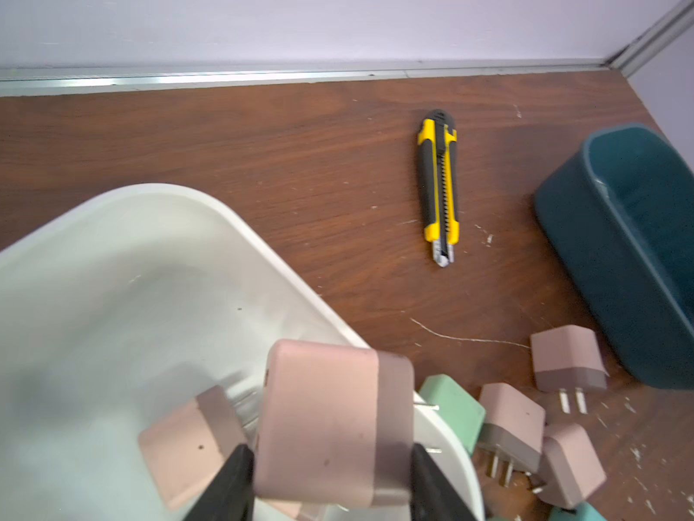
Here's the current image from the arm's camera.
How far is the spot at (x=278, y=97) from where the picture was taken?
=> 0.292 m
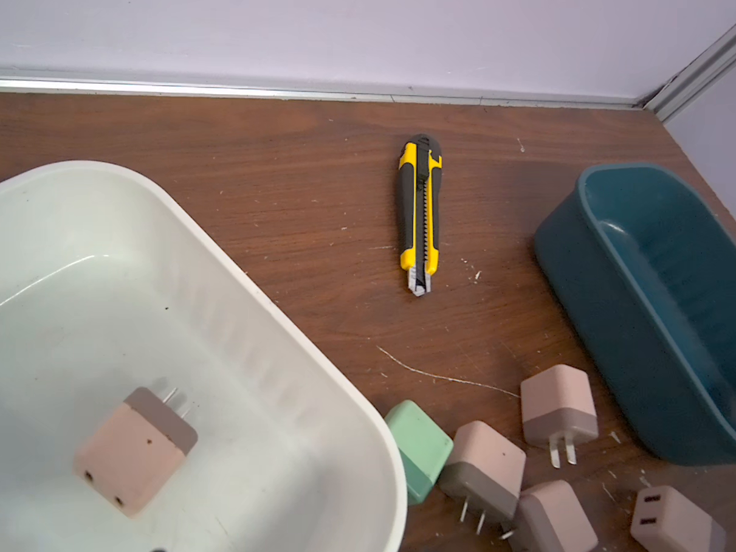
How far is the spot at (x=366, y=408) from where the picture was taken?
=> 0.203 m
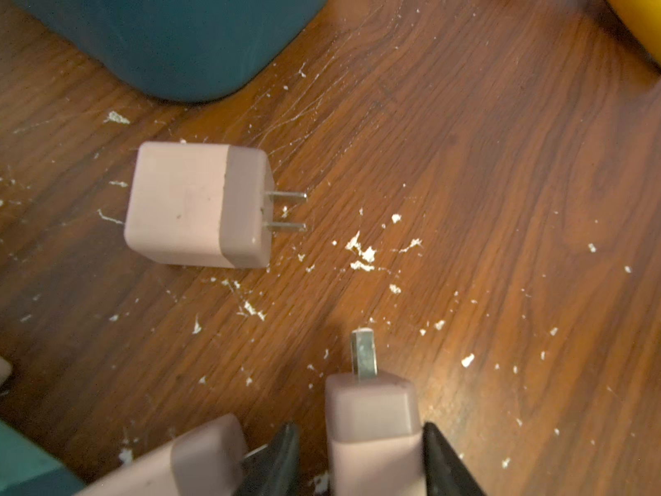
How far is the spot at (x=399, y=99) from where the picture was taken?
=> 0.160 m
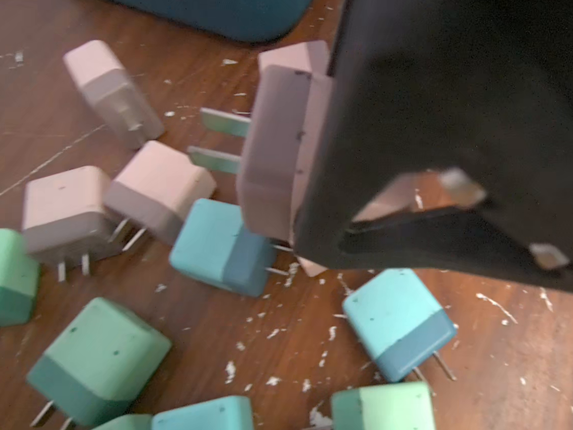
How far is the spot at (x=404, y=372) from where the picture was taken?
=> 0.144 m
